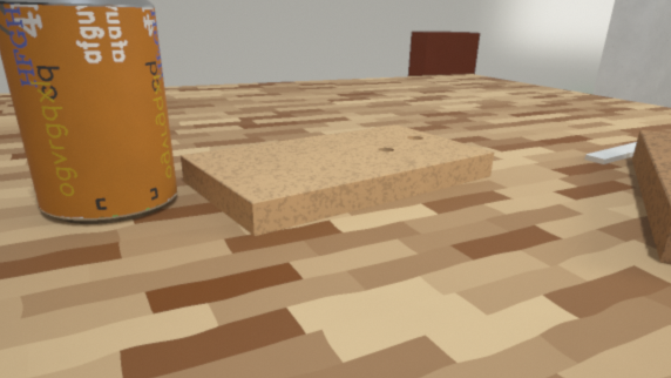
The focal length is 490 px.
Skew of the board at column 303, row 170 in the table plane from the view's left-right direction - 35°
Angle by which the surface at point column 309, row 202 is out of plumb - 0°
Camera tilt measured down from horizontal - 19°
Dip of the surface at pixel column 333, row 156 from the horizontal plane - 0°
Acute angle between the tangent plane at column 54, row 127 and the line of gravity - 0°
